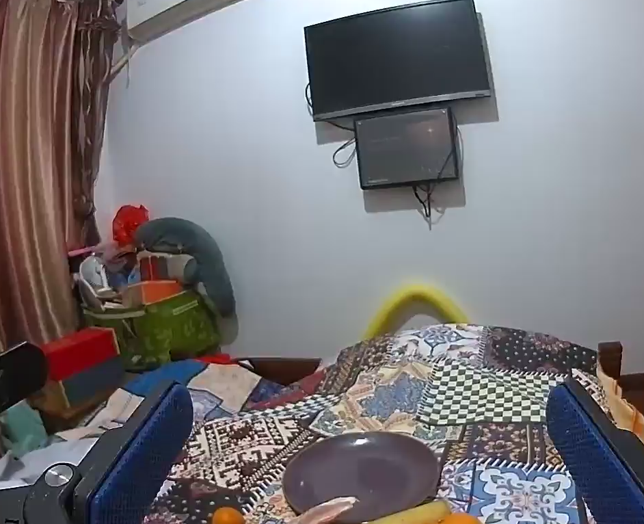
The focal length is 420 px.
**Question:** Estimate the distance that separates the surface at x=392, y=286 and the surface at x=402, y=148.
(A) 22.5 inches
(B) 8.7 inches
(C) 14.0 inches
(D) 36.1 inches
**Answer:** (A)

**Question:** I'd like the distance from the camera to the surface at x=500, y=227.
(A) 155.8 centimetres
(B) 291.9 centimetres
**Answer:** (A)

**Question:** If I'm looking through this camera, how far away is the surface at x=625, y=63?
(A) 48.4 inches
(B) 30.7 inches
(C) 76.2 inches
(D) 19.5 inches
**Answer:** (A)

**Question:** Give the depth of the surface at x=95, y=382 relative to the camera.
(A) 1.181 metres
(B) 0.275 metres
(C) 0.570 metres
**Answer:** (A)

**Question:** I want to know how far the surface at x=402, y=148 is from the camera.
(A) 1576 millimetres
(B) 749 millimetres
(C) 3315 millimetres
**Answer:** (A)

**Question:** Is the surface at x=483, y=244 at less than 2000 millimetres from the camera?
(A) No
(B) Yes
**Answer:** (B)

